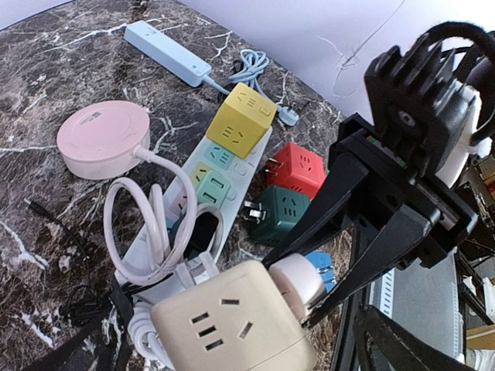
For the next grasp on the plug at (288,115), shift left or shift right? right
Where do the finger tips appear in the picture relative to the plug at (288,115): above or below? below
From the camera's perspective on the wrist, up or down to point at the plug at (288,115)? up
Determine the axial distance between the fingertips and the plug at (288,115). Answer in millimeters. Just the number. 417
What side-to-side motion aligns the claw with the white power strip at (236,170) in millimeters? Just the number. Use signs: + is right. -9
